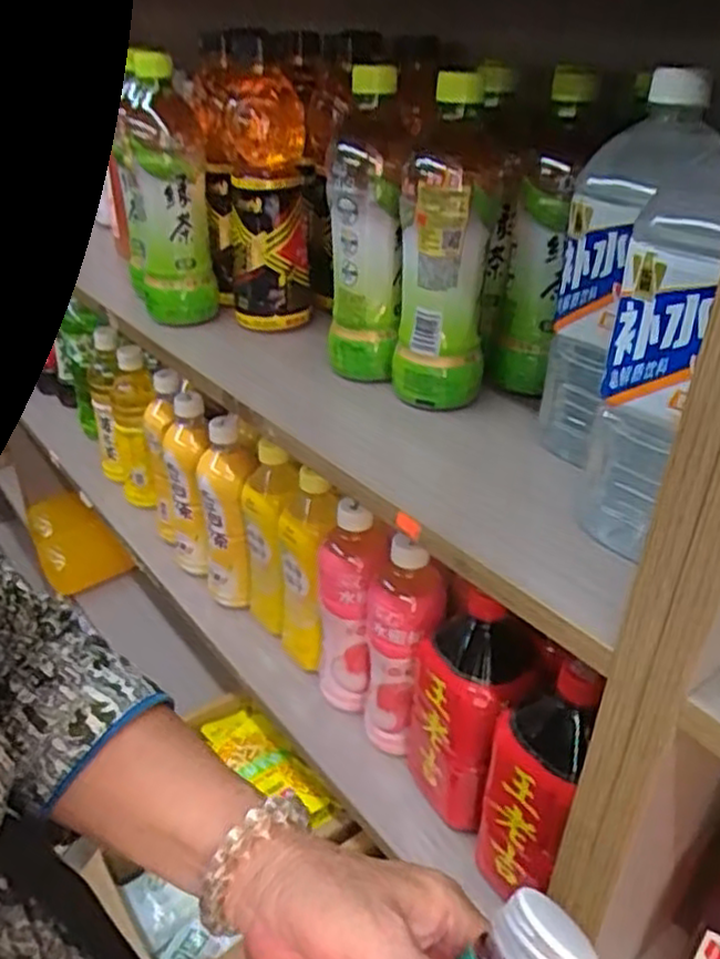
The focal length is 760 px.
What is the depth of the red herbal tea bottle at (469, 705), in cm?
55.8
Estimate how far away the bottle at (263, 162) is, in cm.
61.9
